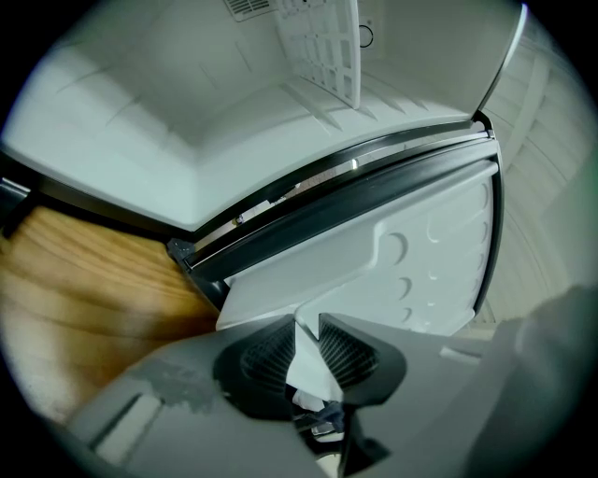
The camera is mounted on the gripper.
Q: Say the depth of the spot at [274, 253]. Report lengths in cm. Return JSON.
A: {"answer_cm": 11.8}
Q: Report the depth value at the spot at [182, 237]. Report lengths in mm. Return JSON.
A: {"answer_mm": 133}
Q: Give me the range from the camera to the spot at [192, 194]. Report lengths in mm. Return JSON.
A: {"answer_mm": 129}
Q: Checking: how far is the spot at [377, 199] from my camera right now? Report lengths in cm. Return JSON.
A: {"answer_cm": 10.2}
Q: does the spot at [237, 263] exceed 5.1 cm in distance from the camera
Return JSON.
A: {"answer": true}
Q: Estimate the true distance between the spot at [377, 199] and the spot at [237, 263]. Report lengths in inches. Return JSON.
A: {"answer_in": 5.2}
